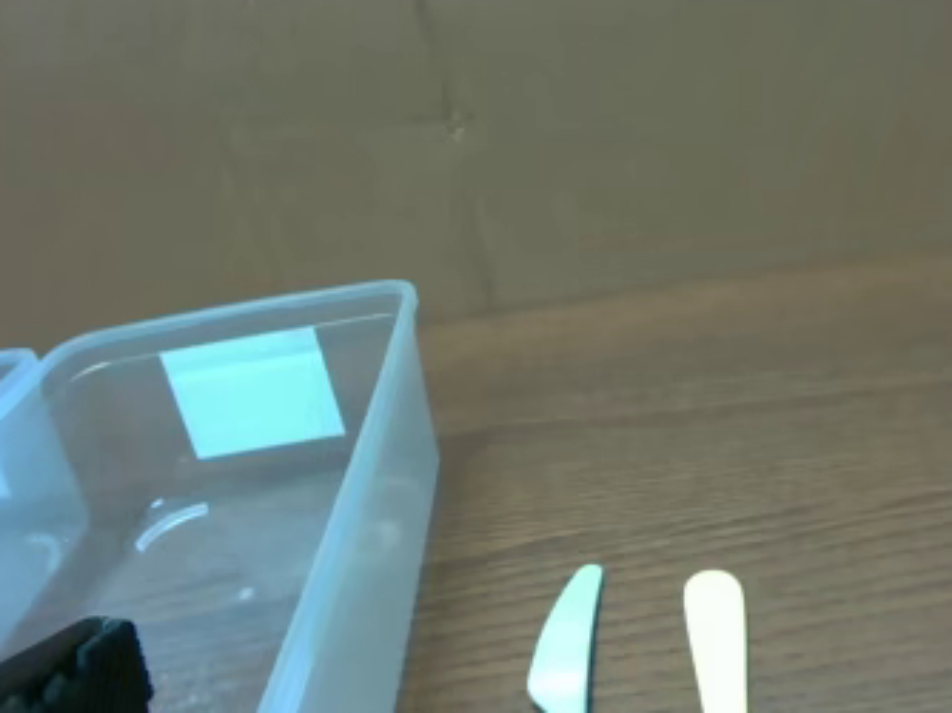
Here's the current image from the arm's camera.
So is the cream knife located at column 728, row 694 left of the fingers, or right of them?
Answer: That's right.
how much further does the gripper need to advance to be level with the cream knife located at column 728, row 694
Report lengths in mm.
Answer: Approx. 167mm.
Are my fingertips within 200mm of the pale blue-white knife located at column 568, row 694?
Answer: nope
